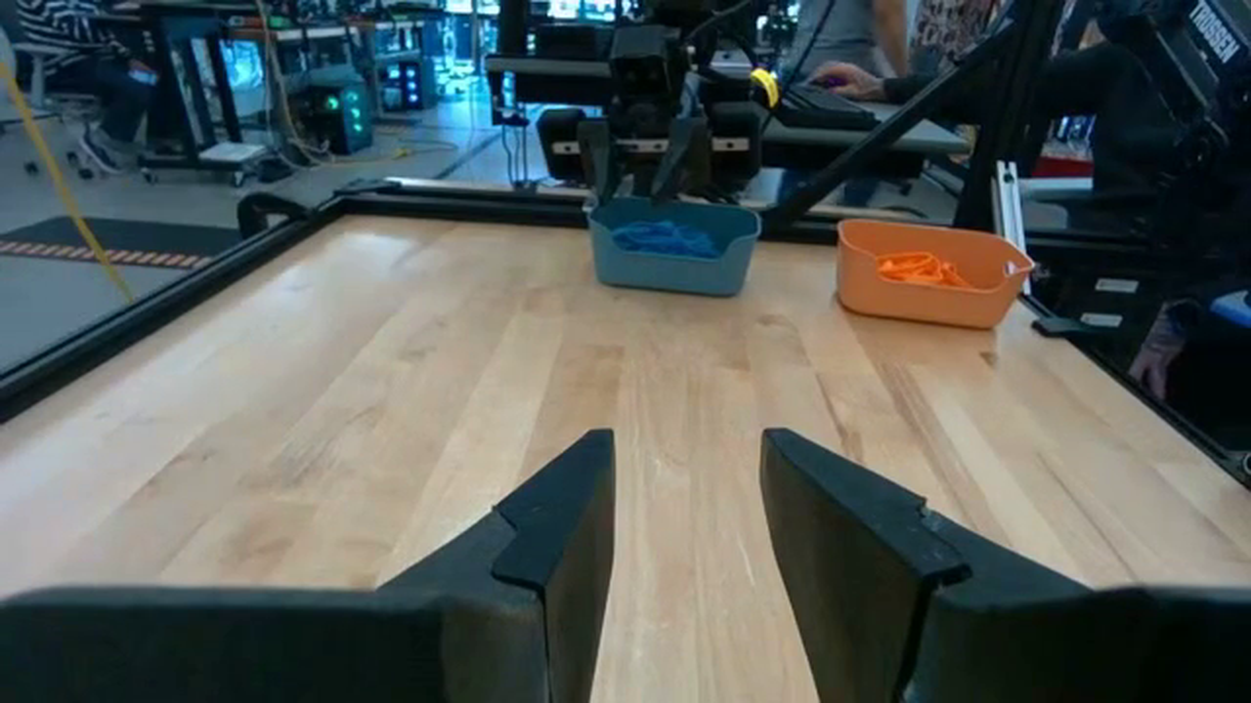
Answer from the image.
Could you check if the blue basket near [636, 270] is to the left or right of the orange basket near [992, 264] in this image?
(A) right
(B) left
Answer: B
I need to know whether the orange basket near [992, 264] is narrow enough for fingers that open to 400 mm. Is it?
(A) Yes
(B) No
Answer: A
